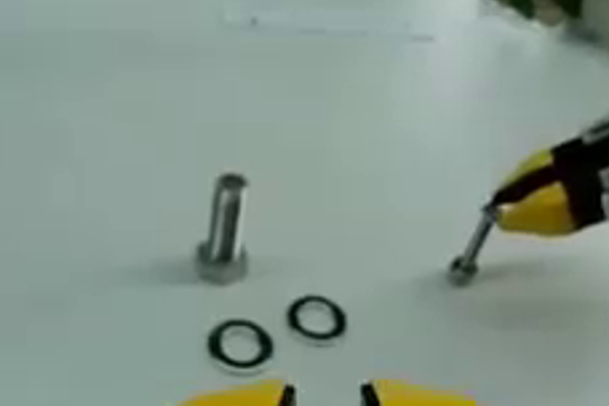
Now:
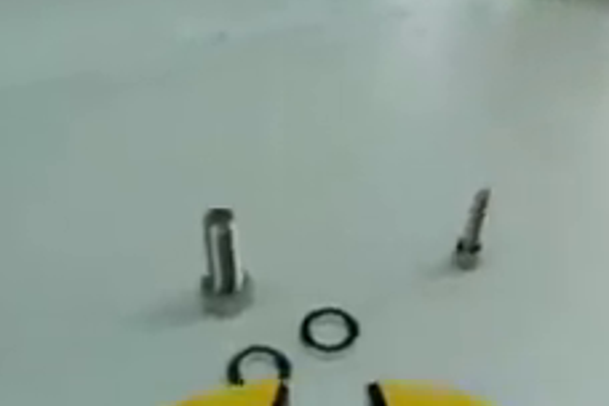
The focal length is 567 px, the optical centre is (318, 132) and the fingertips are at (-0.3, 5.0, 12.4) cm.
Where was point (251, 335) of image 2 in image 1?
[237, 308]
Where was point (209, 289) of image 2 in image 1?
[205, 256]
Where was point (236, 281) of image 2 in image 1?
[234, 252]
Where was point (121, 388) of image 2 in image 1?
[98, 342]
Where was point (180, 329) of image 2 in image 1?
[168, 290]
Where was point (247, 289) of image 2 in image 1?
[242, 262]
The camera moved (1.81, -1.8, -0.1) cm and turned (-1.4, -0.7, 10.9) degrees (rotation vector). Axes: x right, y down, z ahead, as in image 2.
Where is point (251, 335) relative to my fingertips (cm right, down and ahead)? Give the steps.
Same point in image 1: (237, 308)
Lens distortion: too large to triangulate
Depth: about 31.6 cm
Right of the camera: about -3.9 cm
Down from the camera: about 11.9 cm
Offset = (right, down, depth) - fingertips = (-3.9, 11.9, 31.6) - (-0.3, 5.0, 12.4) = (-3.6, 6.9, 19.2) cm
Is that point where the fingertips would close? no
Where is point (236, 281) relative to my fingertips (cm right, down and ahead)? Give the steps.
Same point in image 1: (234, 252)
Lens distortion: small
Without the rotation = (234, 252) rotated by (1.4, 0.7, -10.9) degrees = (264, 250)
Shift in y = 250 - 281 = -31 px
Pixels from centre = 250 - 132 = 118 px
Depth = (focal length * move down - pixels from centre * move ahead) / shift = (567 * (-1.8) - 118 * (-0.1)) / (-31) = (-1020.6 - (-11.8)) / (-31) = -1008.8 / (-31) = 32.5 cm
Right of the camera: about -4.9 cm
Down from the camera: about 8.9 cm
Offset = (right, down, depth) - fingertips = (-4.9, 8.9, 32.5) - (-0.3, 5.0, 12.4) = (-4.6, 3.9, 20.1) cm
Is that point where the fingertips would close? no
